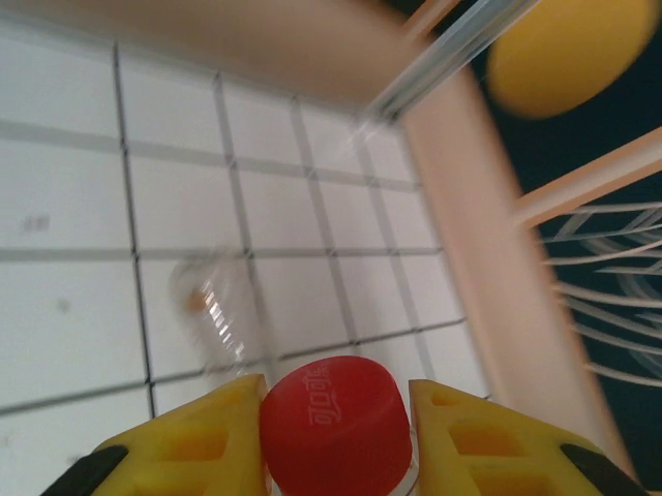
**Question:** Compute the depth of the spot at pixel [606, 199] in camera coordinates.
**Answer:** 17.9 inches or so.

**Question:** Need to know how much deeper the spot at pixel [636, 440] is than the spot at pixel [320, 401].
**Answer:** Around 14.1 inches, I think.

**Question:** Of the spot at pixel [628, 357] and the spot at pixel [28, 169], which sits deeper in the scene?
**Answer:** It's the spot at pixel [628, 357].

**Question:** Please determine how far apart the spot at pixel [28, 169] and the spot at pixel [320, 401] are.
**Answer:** roughly 12.9 inches

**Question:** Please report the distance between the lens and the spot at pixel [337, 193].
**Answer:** Somewhere near 19.4 inches.

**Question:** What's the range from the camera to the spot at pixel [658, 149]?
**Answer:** 16.5 inches from the camera.

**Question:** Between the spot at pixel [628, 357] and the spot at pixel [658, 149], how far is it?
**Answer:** Roughly 8.7 inches.

